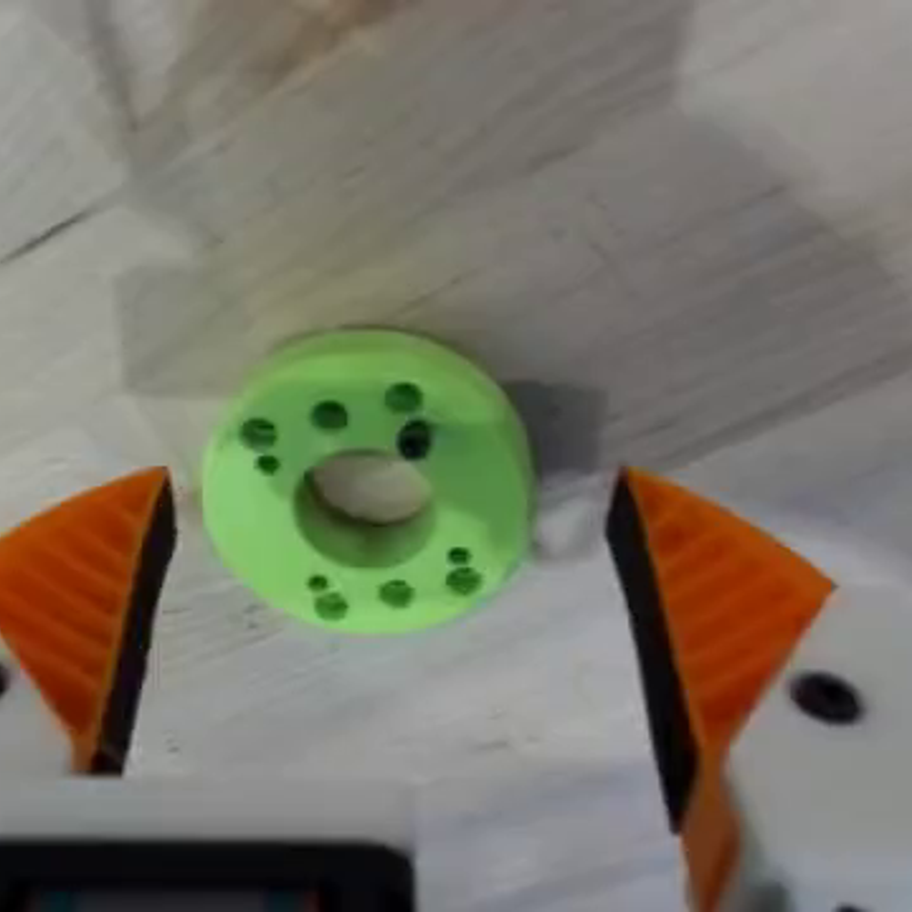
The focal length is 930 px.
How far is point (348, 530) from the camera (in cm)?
26.3
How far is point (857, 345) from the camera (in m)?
0.23
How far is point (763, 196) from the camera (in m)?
0.21
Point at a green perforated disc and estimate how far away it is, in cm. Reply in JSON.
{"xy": [368, 391], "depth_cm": 22.4}
